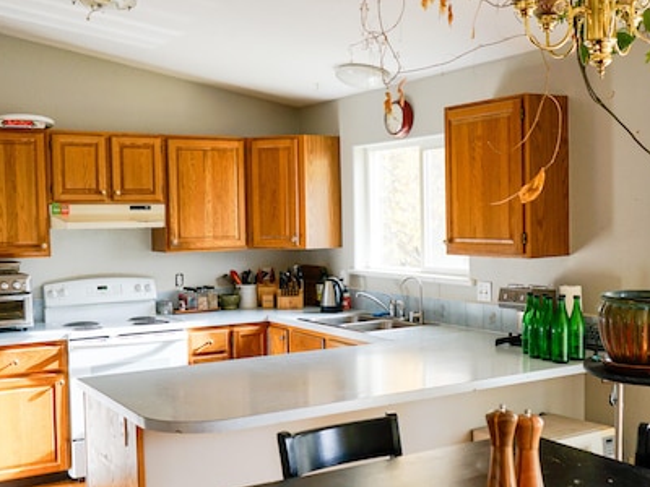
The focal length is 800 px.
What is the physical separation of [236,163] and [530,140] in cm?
235

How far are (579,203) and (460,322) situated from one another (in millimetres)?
1060

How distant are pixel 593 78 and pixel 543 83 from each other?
30 centimetres

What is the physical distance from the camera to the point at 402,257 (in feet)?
16.8

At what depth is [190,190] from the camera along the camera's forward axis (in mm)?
5258

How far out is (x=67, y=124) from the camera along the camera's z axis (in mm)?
5176

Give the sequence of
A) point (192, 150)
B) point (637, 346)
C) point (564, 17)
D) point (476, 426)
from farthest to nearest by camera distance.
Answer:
point (192, 150) > point (476, 426) > point (637, 346) > point (564, 17)

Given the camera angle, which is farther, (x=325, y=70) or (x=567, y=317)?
(x=325, y=70)

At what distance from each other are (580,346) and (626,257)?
1.46 feet

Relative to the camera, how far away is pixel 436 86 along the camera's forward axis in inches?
179

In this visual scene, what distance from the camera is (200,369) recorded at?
325 cm

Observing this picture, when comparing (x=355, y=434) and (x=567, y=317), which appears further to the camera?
(x=567, y=317)

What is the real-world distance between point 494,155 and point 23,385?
112 inches

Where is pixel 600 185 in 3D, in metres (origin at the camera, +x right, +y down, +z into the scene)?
(1.25, -0.26, 3.61)

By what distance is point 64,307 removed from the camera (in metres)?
5.16

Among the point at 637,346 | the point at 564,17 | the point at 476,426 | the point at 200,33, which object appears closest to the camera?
the point at 564,17

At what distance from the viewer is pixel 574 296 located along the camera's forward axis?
11.4ft

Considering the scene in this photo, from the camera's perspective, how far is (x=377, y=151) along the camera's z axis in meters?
5.29

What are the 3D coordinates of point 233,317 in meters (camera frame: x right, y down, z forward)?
(-0.60, 0.49, 5.25)

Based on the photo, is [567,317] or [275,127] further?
[275,127]

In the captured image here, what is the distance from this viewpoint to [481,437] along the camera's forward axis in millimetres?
3207

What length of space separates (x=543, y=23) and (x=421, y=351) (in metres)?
2.21

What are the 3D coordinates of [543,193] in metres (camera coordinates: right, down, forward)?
(1.00, -0.23, 3.64)
